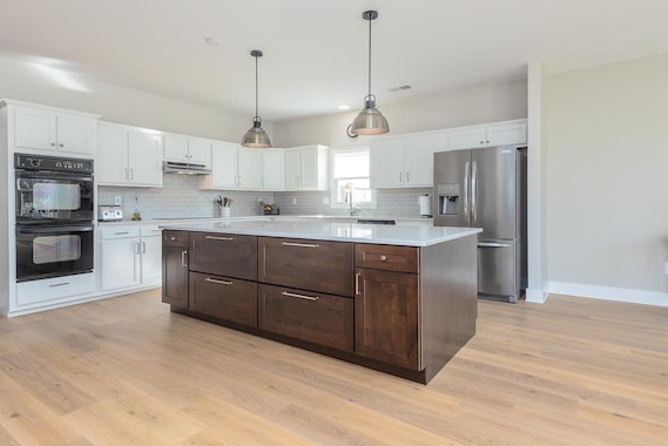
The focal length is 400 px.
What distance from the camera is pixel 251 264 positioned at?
3103mm

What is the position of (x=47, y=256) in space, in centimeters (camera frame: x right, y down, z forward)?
(-285, 33, 403)

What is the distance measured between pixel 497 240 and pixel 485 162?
864 mm

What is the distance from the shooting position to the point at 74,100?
4.75 m

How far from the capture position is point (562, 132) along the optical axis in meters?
4.51

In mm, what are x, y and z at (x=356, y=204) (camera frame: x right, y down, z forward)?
(361, -290, 6351)

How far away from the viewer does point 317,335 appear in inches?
107

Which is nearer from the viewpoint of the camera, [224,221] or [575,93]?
[575,93]

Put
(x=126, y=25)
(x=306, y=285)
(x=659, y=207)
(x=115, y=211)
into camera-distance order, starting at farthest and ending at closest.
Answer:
(x=115, y=211) > (x=659, y=207) > (x=126, y=25) > (x=306, y=285)

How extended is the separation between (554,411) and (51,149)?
4783 millimetres

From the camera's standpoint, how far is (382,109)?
601cm

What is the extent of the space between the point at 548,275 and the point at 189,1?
458cm

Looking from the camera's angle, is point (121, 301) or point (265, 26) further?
point (121, 301)

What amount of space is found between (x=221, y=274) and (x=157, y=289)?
2.16m

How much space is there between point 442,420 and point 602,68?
13.9 ft

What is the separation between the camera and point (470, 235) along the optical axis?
9.66 ft

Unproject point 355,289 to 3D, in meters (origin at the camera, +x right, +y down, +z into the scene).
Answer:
(0.14, 0.42, 2.52)

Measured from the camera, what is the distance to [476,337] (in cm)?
311

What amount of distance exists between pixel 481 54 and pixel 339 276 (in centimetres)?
287

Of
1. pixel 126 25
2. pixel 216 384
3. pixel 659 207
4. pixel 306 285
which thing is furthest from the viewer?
pixel 659 207

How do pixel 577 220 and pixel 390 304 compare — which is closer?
pixel 390 304

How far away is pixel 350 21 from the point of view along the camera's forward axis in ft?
10.7

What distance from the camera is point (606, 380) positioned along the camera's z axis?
232 cm
